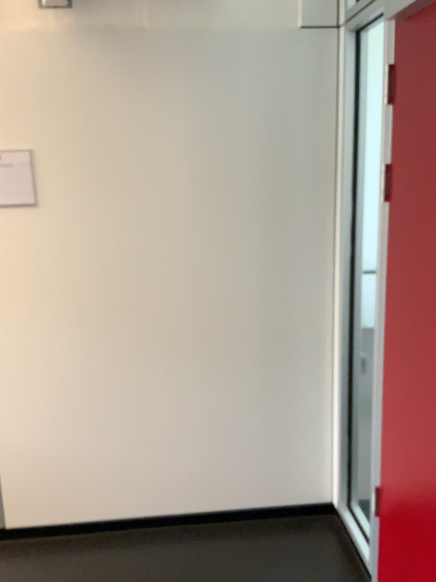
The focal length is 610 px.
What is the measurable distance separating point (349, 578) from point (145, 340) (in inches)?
50.1

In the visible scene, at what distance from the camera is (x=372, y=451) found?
221 cm

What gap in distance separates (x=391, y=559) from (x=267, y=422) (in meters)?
0.87

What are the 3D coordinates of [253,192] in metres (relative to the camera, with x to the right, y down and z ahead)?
(0.15, -0.41, 2.57)

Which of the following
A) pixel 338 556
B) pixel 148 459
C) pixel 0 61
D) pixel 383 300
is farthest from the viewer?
pixel 148 459

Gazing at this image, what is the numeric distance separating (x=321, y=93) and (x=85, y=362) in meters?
1.50

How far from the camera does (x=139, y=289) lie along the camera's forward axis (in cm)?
260

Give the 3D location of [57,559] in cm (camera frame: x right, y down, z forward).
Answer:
(-69, 114, 260)

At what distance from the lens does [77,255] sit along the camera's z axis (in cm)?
254

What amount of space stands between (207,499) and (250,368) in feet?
2.16

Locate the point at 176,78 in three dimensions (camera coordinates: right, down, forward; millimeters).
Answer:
(-165, -841, 2450)

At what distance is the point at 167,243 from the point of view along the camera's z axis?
2576mm

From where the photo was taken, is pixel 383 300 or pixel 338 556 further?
pixel 338 556

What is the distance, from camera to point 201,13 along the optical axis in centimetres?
242

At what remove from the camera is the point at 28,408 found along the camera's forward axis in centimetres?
266

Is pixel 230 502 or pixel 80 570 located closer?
pixel 80 570

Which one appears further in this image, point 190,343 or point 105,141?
point 190,343

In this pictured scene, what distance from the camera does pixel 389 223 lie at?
190 centimetres

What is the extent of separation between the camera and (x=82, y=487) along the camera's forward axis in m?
2.76

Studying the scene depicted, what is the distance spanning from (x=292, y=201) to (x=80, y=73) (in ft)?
3.25

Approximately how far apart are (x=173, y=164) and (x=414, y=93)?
1078 millimetres

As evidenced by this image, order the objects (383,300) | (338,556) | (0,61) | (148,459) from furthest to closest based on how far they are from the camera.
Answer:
1. (148,459)
2. (338,556)
3. (0,61)
4. (383,300)

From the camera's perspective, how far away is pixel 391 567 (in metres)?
2.06
